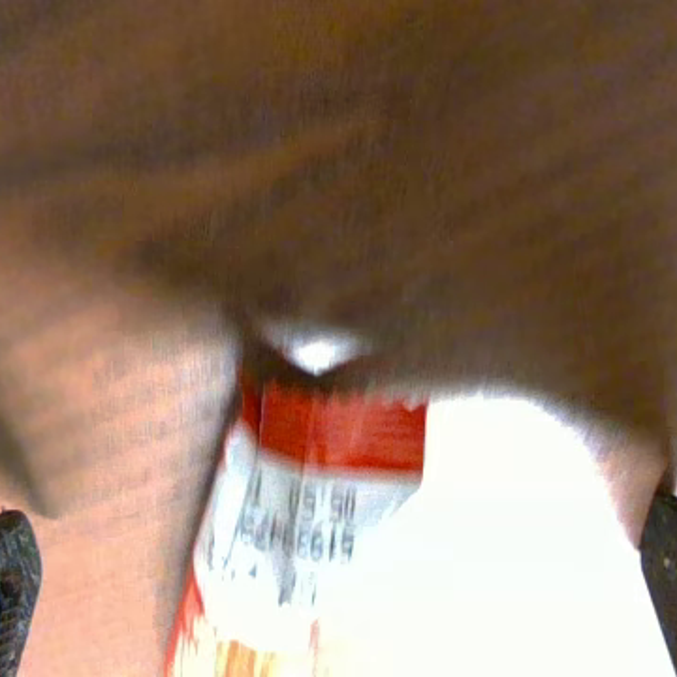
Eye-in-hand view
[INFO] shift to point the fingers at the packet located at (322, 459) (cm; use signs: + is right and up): [0, 2]
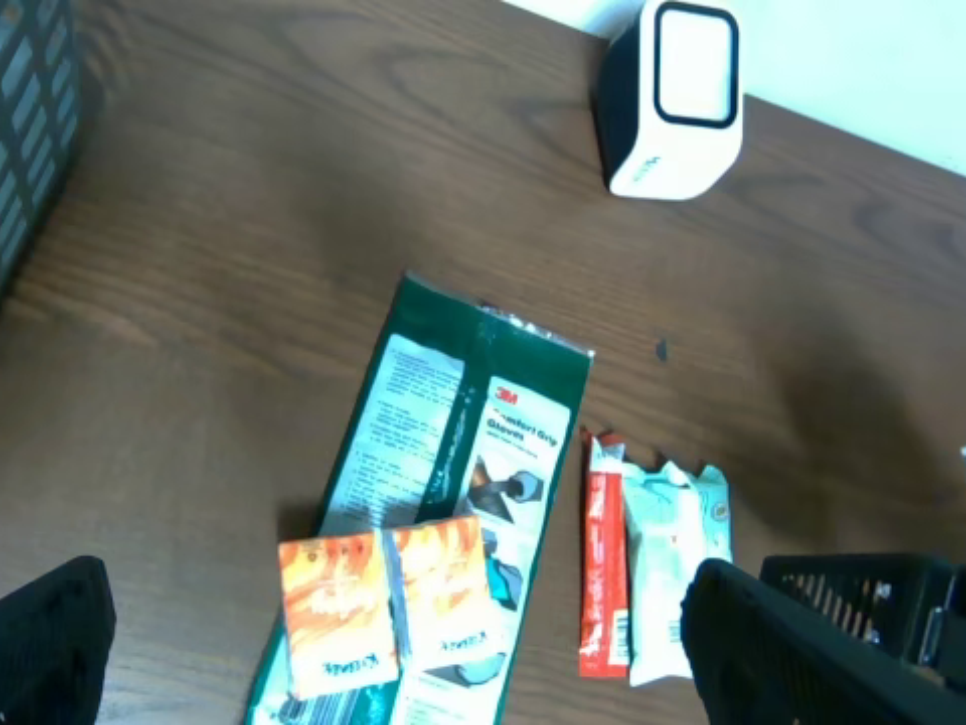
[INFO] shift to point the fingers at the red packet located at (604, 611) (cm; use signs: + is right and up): [13, -24]
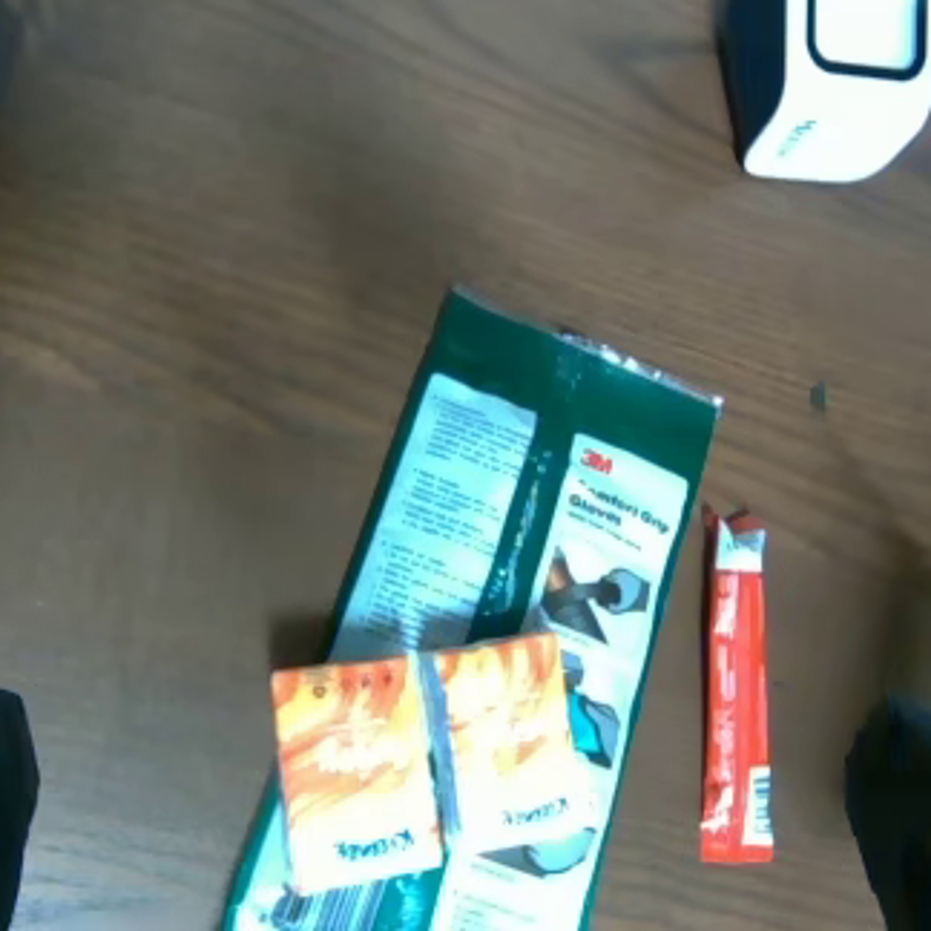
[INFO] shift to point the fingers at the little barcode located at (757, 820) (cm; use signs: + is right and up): [14, -26]
